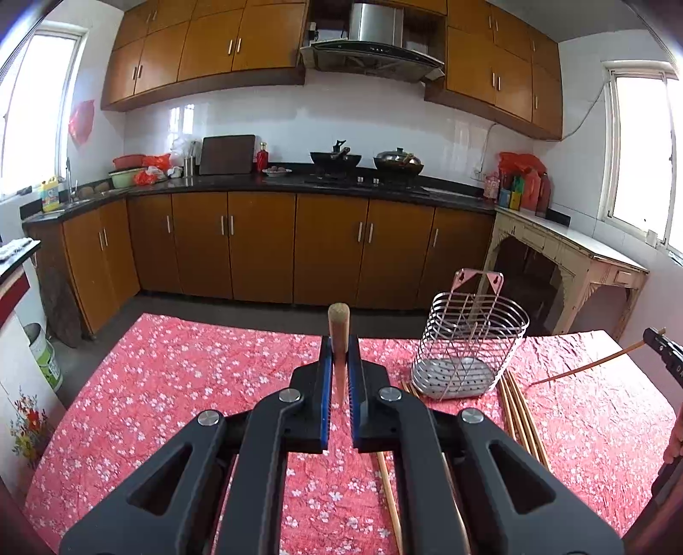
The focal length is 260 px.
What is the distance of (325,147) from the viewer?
1.693 meters

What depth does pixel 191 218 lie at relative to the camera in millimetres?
1297

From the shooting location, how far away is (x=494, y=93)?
3.927 ft

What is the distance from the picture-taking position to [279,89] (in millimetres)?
1488

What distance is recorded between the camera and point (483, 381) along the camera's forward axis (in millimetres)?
339

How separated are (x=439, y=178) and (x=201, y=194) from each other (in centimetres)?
163.3

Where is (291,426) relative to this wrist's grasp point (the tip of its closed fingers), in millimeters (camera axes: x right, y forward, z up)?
(-14, -63, -9)

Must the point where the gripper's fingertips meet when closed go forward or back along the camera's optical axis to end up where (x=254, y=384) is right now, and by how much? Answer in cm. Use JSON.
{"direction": "forward", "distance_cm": 19.1}

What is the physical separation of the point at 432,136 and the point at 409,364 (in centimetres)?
183.1

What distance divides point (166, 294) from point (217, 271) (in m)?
0.513

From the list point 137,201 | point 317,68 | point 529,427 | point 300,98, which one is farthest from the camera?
point 300,98

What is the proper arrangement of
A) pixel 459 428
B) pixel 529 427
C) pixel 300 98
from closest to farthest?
pixel 459 428
pixel 529 427
pixel 300 98

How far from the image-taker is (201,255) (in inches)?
55.07

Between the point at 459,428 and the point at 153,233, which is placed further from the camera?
the point at 153,233

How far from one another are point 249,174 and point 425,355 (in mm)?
1624

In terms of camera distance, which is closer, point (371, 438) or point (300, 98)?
point (371, 438)

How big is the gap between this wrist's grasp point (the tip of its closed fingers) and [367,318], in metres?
1.495

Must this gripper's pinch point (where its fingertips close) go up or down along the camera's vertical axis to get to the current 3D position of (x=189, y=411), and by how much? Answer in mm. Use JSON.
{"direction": "down", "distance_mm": 132}

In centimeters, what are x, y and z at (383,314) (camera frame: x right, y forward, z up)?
(27.1, 164.8, -23.5)

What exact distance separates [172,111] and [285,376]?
2226 millimetres

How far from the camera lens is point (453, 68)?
113.6 cm

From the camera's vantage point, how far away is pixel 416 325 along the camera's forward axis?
5.120 feet

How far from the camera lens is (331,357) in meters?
0.108

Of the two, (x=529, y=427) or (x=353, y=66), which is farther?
(x=353, y=66)

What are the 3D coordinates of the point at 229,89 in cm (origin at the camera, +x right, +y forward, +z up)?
(-82.5, 145.1, 138.4)

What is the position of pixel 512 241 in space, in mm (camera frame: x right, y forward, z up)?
(1104, 1420, 230)

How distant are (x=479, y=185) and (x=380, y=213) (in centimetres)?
109.8
